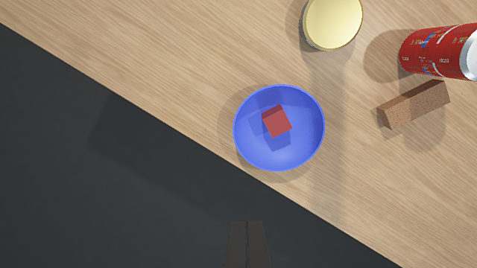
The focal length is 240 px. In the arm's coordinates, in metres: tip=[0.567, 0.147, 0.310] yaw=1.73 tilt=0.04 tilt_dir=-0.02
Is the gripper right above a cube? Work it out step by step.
Cube: pixel (276, 120)
Going straight down, the gripper lands at: (245, 104)
Offset right in the image ≈ 0.049 m
Offset up in the image ≈ -0.025 m
Image right, in the arm's axes = (cos(yaw), sin(yaw)) = (cos(1.73), sin(1.73)) = (-0.159, 0.987)
Image up, in the arm's axes = (-sin(yaw), cos(yaw)) = (-0.987, -0.159)
Move = offset right × image right + offset up × image up = 0.049 × (-0.159, 0.987) + (-0.025) × (-0.987, -0.159) = (0.017, 0.052) m
Target = tip + move = (0.567, 0.147) + (0.017, 0.052) = (0.584, 0.199) m
Length of the move = √(0.017² + 0.052²) = 0.055 m
Lined up (within 0.02 m)? 0.055 ≥ 0.02, so no
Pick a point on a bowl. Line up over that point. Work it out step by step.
Bowl: pixel (286, 144)
Going straight down, the gripper lands at: (245, 104)
Offset right in the image ≈ 0.073 m
Offset up in the image ≈ -0.081 m
Image right, in the arm's axes = (cos(yaw), sin(yaw)) = (cos(1.73), sin(1.73)) = (-0.159, 0.987)
Image up, in the arm's axes = (-sin(yaw), cos(yaw)) = (-0.987, -0.159)
Move = offset right × image right + offset up × image up = 0.073 × (-0.159, 0.987) + (-0.081) × (-0.987, -0.159) = (0.068, 0.085) m
Target = tip + move = (0.567, 0.147) + (0.068, 0.085) = (0.635, 0.232) m
Length of the move = √(0.068² + 0.085²) = 0.109 m
Lined up to begin with (within 0.02 m)? 0.109 ≥ 0.02, so no
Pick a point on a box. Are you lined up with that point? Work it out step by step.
Box: pixel (414, 103)
Going straight down, the gripper lands at: (245, 104)
Offset right in the image ≈ 0.269 m
Offset up in the image ≈ -0.006 m
Image right, in the arm's axes = (cos(yaw), sin(yaw)) = (cos(1.73), sin(1.73)) = (-0.159, 0.987)
Image up, in the arm's axes = (-sin(yaw), cos(yaw)) = (-0.987, -0.159)
Move = offset right × image right + offset up × image up = 0.269 × (-0.159, 0.987) + (-0.006) × (-0.987, -0.159) = (-0.037, 0.266) m
Target = tip + move = (0.567, 0.147) + (-0.037, 0.266) = (0.530, 0.413) m
Length of the move = √((-0.037)² + 0.266²) = 0.269 m
Lined up (within 0.02 m)? 0.269 ≥ 0.02, so no
